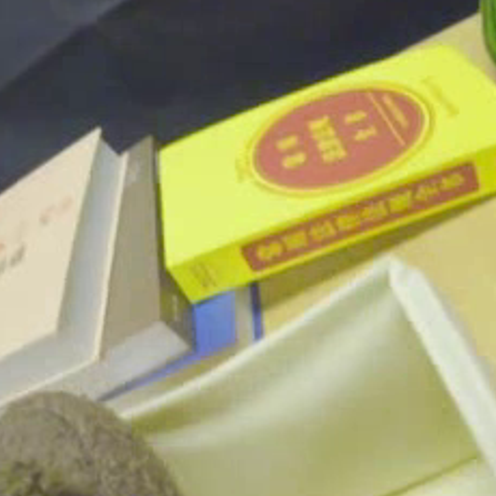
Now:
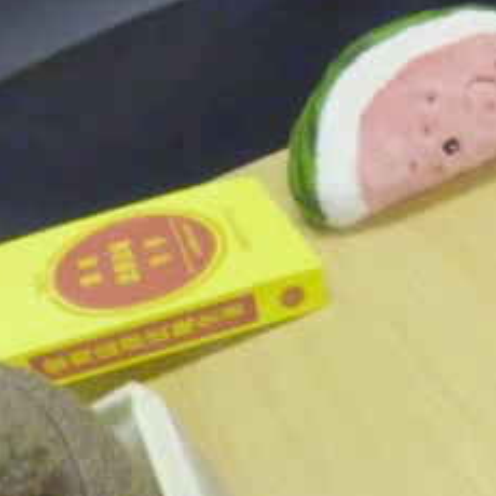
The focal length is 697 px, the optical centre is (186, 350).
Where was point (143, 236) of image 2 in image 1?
[343, 111]
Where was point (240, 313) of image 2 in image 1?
[460, 183]
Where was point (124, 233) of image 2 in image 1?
[322, 110]
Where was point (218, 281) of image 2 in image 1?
[432, 151]
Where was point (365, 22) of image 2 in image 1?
out of view
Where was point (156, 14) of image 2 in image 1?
out of view
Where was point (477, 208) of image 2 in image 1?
out of view
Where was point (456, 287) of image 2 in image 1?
out of view
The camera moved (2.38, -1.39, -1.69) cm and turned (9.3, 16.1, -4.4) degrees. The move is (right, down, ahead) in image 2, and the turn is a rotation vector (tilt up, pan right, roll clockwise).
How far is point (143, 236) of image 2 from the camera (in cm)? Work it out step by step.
In image 1: (343, 111)
Lens distortion: too large to triangulate
Estimated depth ≈ 53.9 cm
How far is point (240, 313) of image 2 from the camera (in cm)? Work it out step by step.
In image 1: (460, 183)
Lens distortion: too large to triangulate
Estimated depth ≈ 47.7 cm
